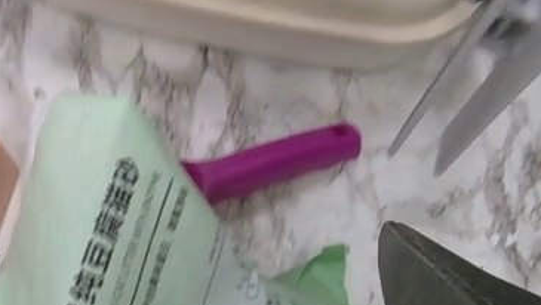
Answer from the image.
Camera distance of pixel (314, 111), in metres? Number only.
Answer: 0.468
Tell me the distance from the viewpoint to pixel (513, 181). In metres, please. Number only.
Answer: 0.452
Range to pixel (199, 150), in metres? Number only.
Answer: 0.451
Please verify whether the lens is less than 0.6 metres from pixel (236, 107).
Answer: yep
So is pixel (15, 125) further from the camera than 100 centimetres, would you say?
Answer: nope
